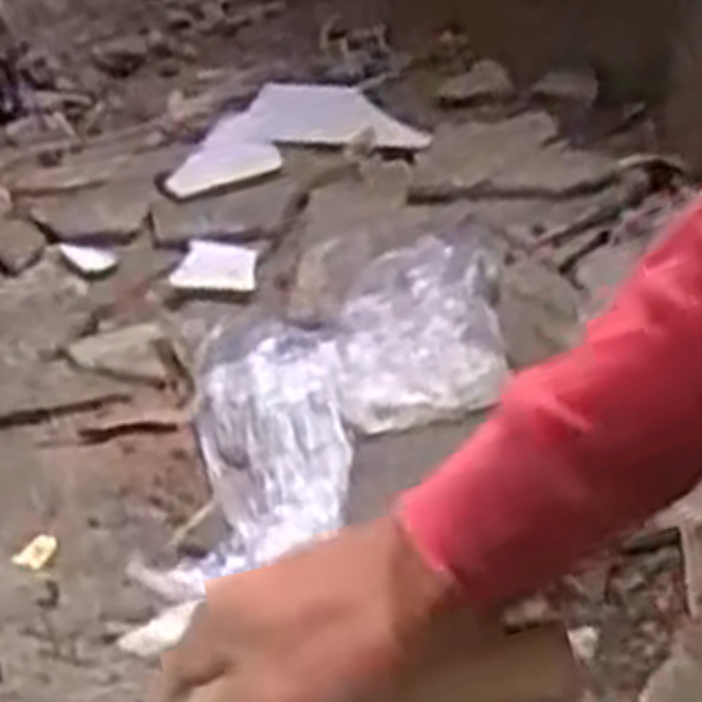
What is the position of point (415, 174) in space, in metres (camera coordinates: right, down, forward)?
(0.045, -0.126, 1.160)

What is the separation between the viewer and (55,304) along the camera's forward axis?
1060 mm

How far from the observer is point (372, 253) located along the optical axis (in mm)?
1071

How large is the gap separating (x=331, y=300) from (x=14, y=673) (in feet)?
1.341

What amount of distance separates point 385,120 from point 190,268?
23.6 cm

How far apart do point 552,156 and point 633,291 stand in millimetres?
689

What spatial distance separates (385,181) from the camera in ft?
3.821

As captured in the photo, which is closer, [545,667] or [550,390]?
[550,390]

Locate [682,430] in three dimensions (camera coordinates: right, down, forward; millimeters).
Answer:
(98, 24, 475)

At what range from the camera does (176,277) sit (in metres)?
1.071

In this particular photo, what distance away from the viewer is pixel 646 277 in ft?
1.574

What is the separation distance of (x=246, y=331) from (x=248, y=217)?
135 mm

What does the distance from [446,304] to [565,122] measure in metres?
0.266

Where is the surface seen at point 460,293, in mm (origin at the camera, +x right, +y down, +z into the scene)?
(68, -36, 1016)

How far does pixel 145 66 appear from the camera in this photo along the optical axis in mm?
1396

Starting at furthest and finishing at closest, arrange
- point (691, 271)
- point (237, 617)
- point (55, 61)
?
point (55, 61), point (237, 617), point (691, 271)

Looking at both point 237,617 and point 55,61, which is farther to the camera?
point 55,61

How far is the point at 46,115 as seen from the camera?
130.9 cm

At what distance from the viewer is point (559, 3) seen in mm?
1462

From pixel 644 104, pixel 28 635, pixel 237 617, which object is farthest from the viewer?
pixel 644 104

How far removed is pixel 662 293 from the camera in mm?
473

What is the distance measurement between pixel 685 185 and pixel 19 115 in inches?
21.55

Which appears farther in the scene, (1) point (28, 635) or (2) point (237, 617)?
(1) point (28, 635)
